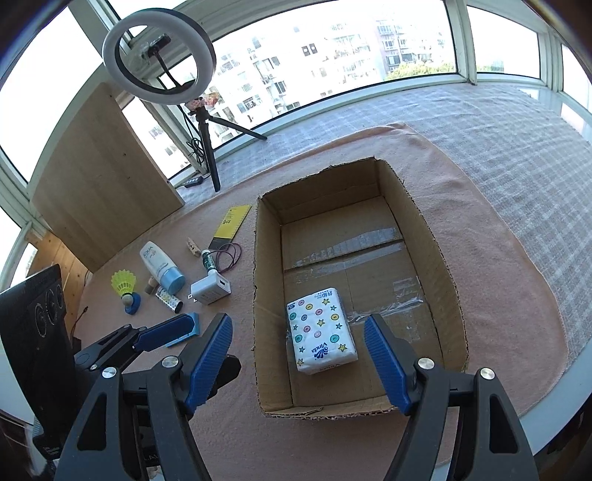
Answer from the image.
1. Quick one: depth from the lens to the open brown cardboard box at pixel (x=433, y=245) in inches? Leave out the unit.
7
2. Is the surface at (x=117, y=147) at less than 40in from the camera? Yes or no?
Yes.
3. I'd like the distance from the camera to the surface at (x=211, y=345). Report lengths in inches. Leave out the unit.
3
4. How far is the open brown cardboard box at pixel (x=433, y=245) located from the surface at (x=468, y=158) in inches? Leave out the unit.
10
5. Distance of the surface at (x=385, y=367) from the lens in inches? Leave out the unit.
3
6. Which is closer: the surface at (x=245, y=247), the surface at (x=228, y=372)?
surface at (x=228, y=372)
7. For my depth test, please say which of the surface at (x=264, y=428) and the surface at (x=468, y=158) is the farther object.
surface at (x=468, y=158)
